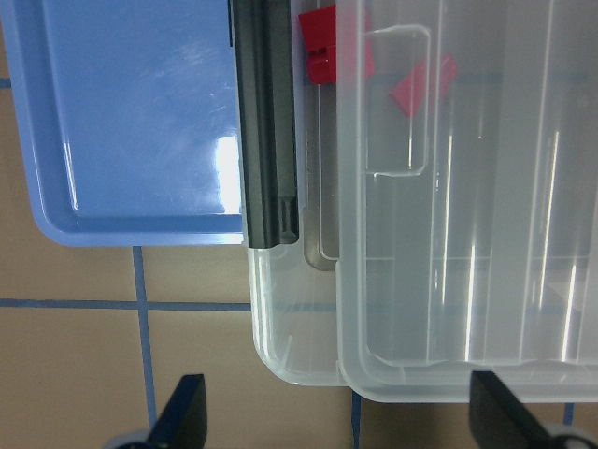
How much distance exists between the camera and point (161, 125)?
432 millimetres

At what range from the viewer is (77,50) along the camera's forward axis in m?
0.419

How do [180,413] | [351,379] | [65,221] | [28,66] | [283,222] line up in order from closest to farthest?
[180,413] → [283,222] → [351,379] → [28,66] → [65,221]

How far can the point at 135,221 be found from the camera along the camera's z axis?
450 mm

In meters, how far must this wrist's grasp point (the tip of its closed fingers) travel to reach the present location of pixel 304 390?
0.361

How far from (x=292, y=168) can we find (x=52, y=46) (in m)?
0.312

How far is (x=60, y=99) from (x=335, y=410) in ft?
1.460

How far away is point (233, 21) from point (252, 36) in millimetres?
14

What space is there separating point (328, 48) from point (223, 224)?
0.640 feet

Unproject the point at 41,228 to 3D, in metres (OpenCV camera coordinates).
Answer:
(-0.261, 0.002, 0.434)

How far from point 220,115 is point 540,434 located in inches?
15.08

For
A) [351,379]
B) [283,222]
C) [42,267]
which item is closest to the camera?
[283,222]

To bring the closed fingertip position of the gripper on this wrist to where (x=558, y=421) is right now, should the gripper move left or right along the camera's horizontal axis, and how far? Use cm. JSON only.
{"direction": "right", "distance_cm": 28.1}

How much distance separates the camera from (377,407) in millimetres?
497

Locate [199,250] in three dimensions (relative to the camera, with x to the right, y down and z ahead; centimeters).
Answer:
(-10.9, 2.6, 46.2)

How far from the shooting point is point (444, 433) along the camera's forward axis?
0.502 m

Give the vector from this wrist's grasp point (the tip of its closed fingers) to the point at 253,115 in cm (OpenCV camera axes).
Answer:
(-4.0, -12.2, 9.4)

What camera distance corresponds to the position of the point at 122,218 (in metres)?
0.455

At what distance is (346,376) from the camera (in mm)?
297

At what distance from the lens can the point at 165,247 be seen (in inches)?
18.23

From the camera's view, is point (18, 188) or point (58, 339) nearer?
point (18, 188)

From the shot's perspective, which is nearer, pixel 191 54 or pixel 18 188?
pixel 191 54

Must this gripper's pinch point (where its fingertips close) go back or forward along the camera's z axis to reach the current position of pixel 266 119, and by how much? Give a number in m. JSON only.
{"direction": "forward", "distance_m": 0.096}

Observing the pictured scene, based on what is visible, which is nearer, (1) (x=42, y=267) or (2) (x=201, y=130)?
(2) (x=201, y=130)

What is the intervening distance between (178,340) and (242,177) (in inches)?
11.49

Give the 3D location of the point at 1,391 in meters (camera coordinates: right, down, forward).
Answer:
(-0.360, 0.198, 0.516)

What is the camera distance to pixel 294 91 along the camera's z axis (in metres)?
0.258
